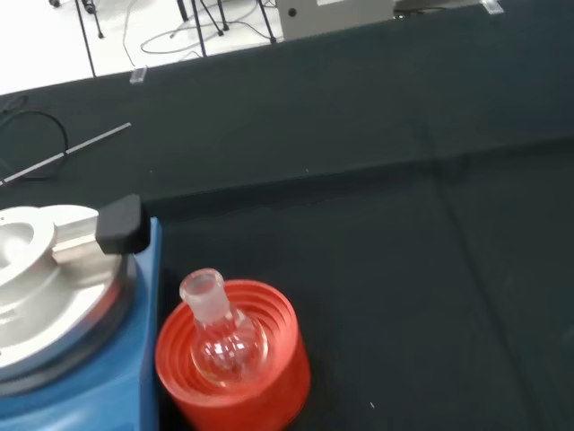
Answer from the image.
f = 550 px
- Which one is farther, camera-wise: the point at (419, 42) or the stand @ (280, 392)?
a. the stand @ (280, 392)
b. the point at (419, 42)
- b
- What's the range from the camera to the point at (185, 394)?
a. 13.0 inches
b. 22.3 inches
- a
- What's the depth of the point at (188, 371) in this frame?
a. 13.9 inches
b. 26.4 inches
- a
- How far does the point at (291, 20) lie from the point of view of this shot?
a. 55.1 inches
b. 80.8 inches
- b
- How much farther away does the point at (502, 190) sit than the point at (458, 329)?
a. 10.3 inches
b. 3.7 inches
c. 6.2 inches
- b
